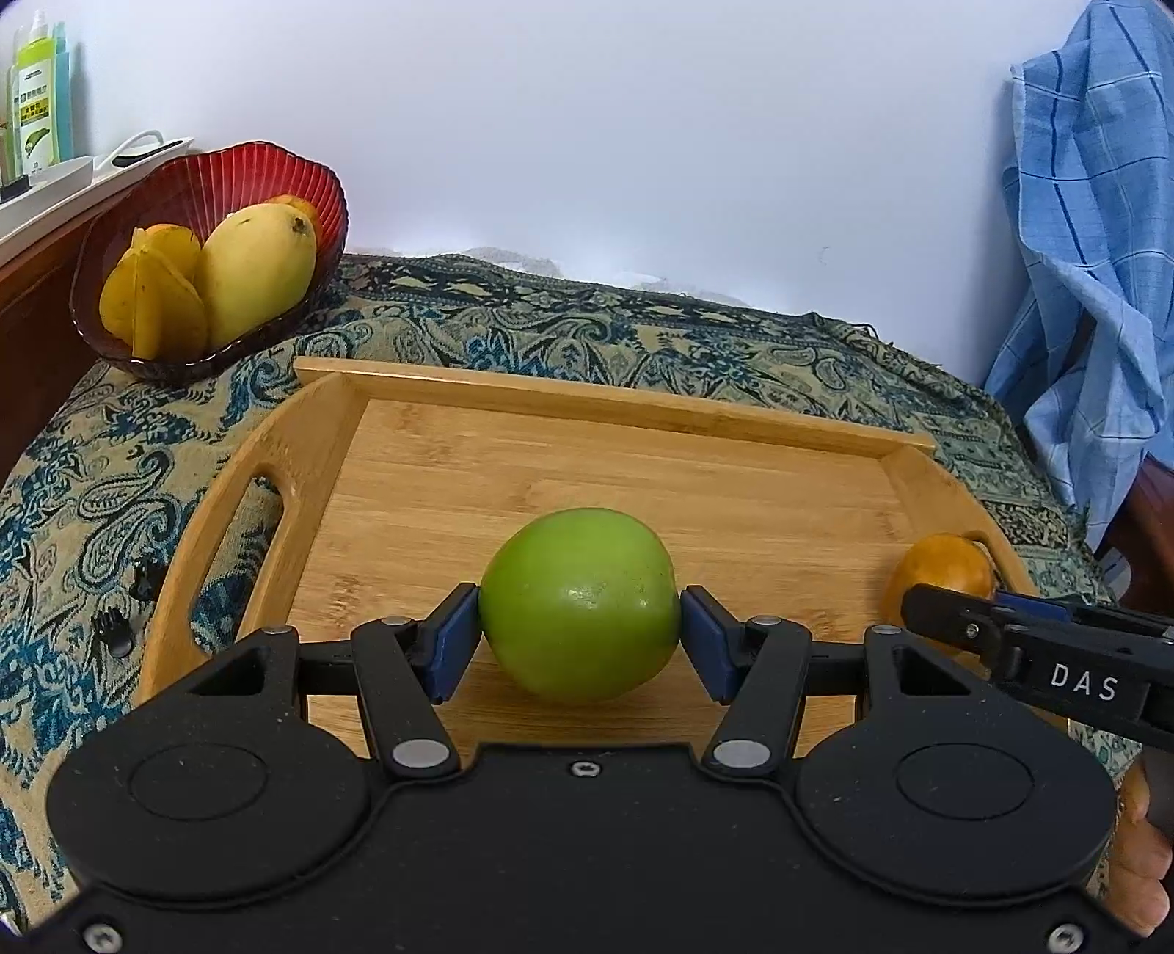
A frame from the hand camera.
Which way should the gripper drift, left or right, to steer clear of the wooden tray @ x=401, y=472? -> right
Does a rightward nudge carry the red basket @ x=197, y=190 away from the centre or toward the centre of the image? -> toward the centre
